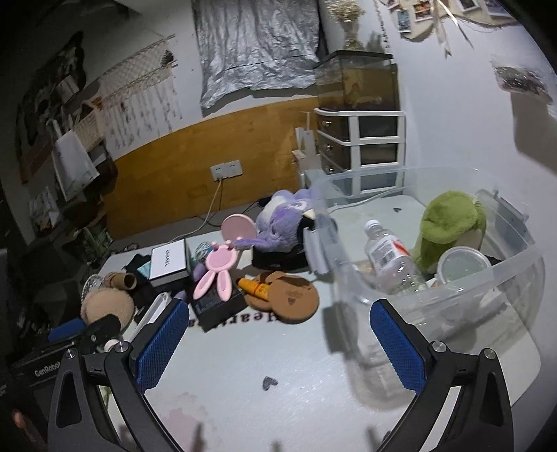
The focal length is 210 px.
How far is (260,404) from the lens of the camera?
0.823 feet

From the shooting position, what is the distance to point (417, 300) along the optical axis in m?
0.133

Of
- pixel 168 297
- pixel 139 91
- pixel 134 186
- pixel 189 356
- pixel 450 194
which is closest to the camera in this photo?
pixel 450 194

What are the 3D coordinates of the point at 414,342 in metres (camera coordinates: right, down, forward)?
(0.053, 0.041, 0.066)

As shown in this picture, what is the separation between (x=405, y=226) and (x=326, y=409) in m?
0.476

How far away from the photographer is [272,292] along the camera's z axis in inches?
15.32

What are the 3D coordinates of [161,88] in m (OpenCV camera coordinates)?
(-0.643, -0.815, 0.805)

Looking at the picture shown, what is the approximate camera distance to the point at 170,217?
48.81 inches

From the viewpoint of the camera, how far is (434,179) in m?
0.314

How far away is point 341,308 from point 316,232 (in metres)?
0.175

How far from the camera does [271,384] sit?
278 mm

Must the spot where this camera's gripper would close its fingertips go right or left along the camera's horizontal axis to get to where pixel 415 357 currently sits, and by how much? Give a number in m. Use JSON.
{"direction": "right", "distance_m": 0.049}

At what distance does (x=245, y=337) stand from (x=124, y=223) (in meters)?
1.381

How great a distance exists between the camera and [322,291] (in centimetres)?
40.8

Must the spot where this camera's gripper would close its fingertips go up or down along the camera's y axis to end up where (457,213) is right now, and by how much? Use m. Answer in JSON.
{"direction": "up", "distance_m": 0.078}

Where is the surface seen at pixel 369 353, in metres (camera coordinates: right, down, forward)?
(0.132, 0.169, 0.268)

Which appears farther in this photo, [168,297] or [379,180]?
[168,297]

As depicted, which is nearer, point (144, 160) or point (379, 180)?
point (379, 180)

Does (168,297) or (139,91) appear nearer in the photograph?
(168,297)

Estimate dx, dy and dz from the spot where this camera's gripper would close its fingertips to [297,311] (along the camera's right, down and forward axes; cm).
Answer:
(2.9, 9.0, 23.5)

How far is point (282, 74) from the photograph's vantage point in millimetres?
854

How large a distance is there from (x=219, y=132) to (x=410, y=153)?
2.977ft

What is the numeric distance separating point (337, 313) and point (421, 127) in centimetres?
56.2

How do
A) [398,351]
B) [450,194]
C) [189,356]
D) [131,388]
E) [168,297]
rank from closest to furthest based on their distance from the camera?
[131,388], [398,351], [450,194], [189,356], [168,297]

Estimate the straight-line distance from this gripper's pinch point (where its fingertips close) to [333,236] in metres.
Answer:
0.105

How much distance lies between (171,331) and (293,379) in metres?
0.268

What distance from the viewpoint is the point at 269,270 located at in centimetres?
45.3
